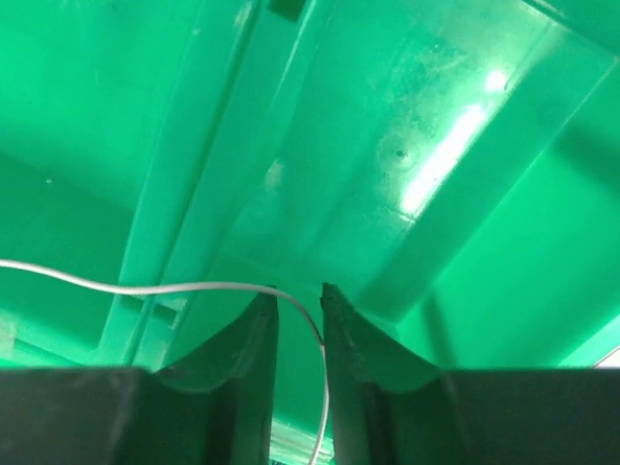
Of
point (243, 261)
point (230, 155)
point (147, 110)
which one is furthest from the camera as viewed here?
point (243, 261)

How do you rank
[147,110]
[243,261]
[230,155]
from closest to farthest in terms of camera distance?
[230,155] → [147,110] → [243,261]

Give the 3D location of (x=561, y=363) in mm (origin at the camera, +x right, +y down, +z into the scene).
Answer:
(73, 38, 117)

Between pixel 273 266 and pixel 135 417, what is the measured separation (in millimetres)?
168

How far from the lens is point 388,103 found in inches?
6.20

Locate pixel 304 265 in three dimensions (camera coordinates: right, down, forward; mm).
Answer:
(-3, 16, 197)

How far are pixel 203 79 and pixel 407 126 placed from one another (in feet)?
0.319

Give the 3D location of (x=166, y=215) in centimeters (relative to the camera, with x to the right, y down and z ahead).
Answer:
(-3.6, -0.4, 10.2)

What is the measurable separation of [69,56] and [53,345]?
11.0 cm

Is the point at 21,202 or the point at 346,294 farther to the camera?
the point at 346,294

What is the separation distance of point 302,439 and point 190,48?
0.407ft

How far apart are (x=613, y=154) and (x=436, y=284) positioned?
0.088 m

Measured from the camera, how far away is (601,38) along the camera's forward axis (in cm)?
13.8

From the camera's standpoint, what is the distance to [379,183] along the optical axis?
0.174 meters

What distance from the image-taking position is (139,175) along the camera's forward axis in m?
0.181

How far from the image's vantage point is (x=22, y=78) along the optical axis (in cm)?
16.3

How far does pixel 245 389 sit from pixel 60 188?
0.159 meters

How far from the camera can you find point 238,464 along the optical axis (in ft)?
0.206

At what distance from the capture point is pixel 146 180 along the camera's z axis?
9.7 centimetres

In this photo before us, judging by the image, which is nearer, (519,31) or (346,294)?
(519,31)

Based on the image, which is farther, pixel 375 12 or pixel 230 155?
pixel 375 12

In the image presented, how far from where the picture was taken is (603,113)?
0.464 ft

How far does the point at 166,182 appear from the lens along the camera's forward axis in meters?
0.097
